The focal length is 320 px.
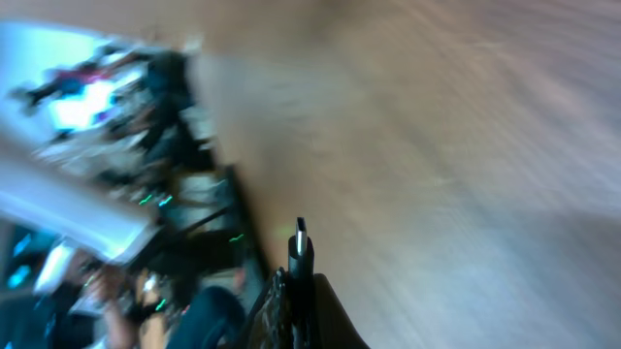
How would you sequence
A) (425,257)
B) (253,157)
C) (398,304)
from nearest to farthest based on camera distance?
1. (425,257)
2. (398,304)
3. (253,157)

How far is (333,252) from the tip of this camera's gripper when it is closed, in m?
0.225

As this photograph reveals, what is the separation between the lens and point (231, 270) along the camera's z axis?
17.88 inches

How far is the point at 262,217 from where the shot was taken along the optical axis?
1.475 feet

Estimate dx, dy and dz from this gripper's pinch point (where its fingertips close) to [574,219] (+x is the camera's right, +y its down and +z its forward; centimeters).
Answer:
(13.0, -1.2, 5.7)

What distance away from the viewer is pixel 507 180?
6.94 inches

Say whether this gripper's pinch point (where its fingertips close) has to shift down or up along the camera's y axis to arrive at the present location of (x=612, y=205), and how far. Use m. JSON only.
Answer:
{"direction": "up", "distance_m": 0.020}

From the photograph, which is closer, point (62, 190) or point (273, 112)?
point (62, 190)

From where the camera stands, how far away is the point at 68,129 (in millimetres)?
2353

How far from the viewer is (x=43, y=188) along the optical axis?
31.6 cm

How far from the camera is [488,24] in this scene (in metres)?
0.181

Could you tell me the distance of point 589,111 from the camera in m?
0.145

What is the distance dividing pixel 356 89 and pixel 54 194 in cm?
32.2

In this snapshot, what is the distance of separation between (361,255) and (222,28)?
481mm

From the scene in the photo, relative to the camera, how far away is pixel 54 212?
32.3 cm

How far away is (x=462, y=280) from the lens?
0.662ft

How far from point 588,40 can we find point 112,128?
9.008 feet

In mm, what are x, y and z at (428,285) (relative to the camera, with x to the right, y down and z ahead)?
(86, 80, 223)

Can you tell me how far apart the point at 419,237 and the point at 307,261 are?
0.537ft

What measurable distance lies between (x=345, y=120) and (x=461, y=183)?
0.404 ft

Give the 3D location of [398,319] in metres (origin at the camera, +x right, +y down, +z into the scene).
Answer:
(0.072, 0.116, 0.247)

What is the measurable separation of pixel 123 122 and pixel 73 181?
2.410 metres

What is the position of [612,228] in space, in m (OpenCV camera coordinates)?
(0.138, 0.025, 0.141)

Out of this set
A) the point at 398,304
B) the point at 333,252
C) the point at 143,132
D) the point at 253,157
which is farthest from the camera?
the point at 143,132

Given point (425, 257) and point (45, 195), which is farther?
point (45, 195)

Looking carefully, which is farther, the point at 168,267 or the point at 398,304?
the point at 168,267

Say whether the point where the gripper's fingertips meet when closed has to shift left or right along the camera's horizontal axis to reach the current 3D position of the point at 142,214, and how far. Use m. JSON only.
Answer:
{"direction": "left", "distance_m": 0.197}
